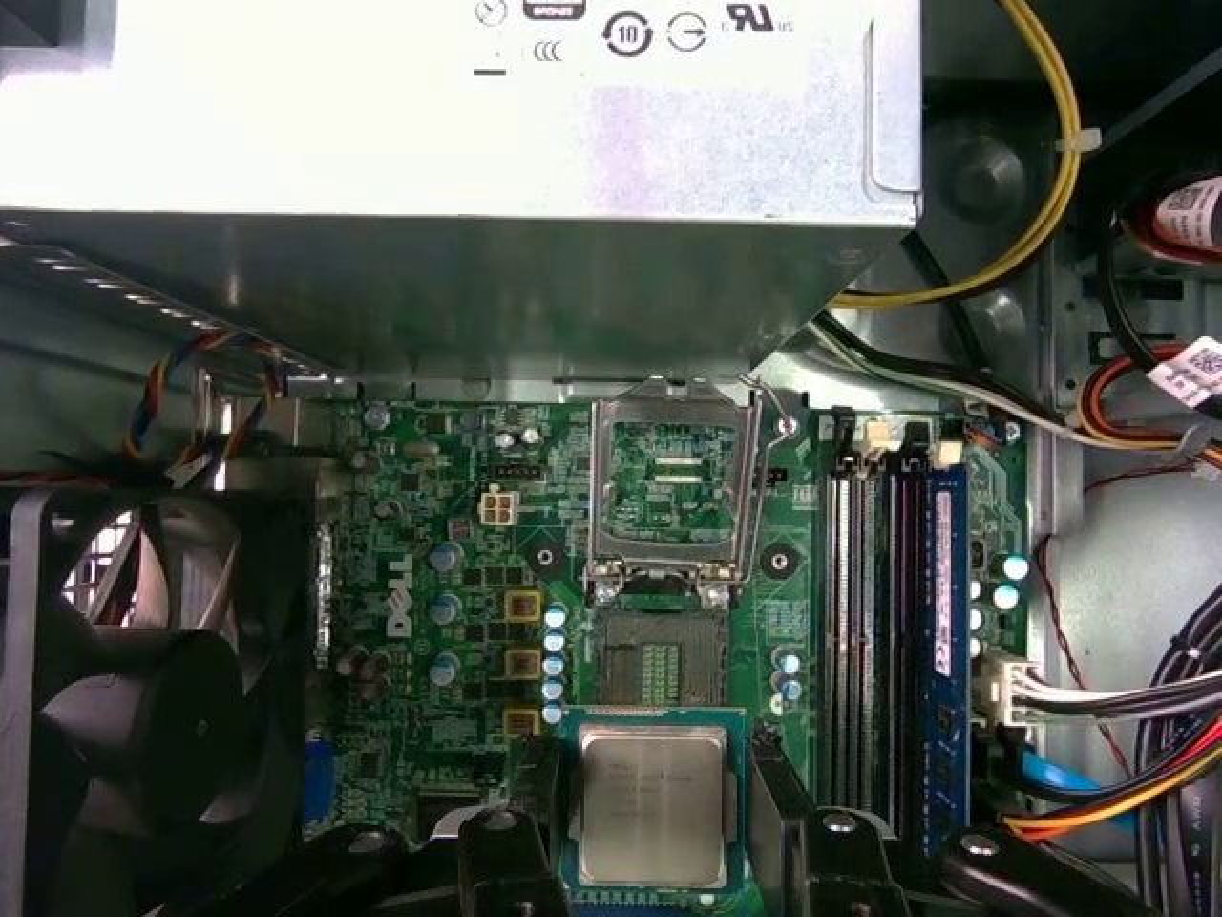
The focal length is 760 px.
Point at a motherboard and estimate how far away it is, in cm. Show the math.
Location: (621, 577)
Opposite edges: (327, 619), (965, 670)
Apparent size = √((965 − 327)² + (670 − 619)²) = 640 px
Actual size ≈ 19.5 cm
Distance from the camera = focal length × actual size / apparent size = 760 × 19.5 / 640 = 23.2 cm
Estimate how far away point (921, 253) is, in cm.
25.4
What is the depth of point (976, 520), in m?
0.243
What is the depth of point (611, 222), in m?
0.105
